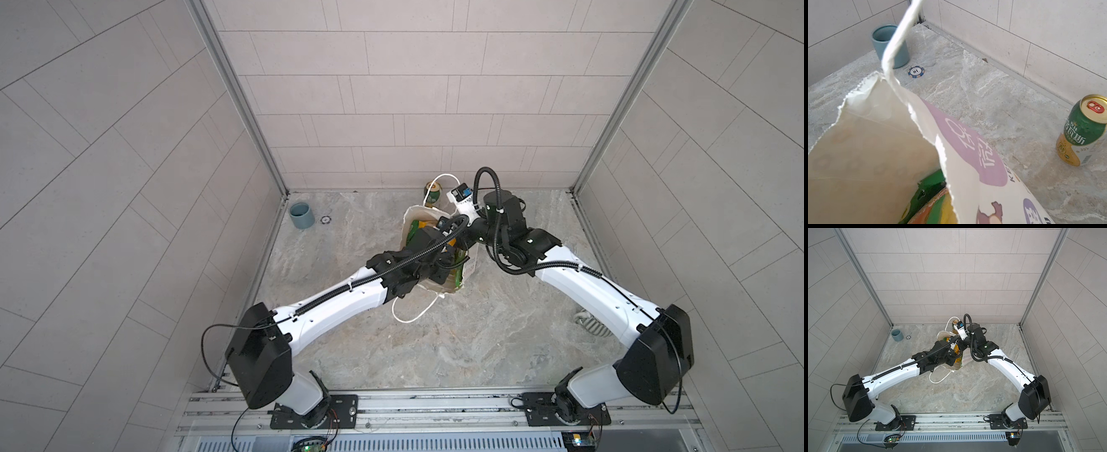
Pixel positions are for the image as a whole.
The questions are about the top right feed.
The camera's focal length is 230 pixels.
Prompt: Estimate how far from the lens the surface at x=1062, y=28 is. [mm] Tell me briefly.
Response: Seen from the camera, the surface at x=1062, y=28 lies at a depth of 447 millimetres.

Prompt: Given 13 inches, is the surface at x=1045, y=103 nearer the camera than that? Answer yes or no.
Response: No.

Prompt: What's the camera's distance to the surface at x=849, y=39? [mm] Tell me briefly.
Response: In camera coordinates, the surface at x=849, y=39 has a depth of 680 millimetres.

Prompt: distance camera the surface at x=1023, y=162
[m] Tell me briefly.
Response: The distance between the lens and the surface at x=1023, y=162 is 0.409 metres.

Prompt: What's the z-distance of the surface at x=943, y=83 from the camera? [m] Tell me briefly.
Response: Seen from the camera, the surface at x=943, y=83 lies at a depth of 0.563 metres.

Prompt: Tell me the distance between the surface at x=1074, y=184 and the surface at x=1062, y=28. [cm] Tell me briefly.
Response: The distance from the surface at x=1074, y=184 to the surface at x=1062, y=28 is 27.6 centimetres.

